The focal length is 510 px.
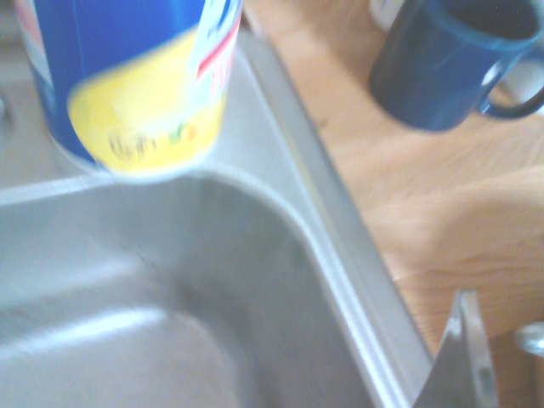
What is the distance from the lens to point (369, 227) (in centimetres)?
32.3

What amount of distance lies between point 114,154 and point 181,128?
0.04 metres

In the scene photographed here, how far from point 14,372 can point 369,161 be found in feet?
0.90

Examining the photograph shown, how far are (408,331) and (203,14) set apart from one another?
19.9cm

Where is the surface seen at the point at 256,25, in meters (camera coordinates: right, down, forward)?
(-0.013, -0.131, 0.390)

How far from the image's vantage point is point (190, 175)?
0.31 m

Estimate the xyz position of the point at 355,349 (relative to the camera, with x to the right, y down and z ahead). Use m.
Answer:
(0.045, 0.081, 0.280)

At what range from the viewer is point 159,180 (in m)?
0.31

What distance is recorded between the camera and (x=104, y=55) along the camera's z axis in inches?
8.95

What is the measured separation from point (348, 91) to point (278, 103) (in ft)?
0.19

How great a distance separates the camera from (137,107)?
0.25m

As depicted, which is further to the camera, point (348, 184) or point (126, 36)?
point (348, 184)

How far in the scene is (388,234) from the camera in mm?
323

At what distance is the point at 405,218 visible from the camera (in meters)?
0.33

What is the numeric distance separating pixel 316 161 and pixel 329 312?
100 millimetres

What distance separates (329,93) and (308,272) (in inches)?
5.50

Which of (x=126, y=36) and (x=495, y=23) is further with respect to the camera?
(x=495, y=23)

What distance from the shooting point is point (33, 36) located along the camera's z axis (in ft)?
0.77

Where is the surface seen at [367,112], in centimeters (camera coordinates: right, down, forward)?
(6.8, -6.2, 37.1)

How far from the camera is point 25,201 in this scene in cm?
28.3

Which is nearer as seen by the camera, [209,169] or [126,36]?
[126,36]
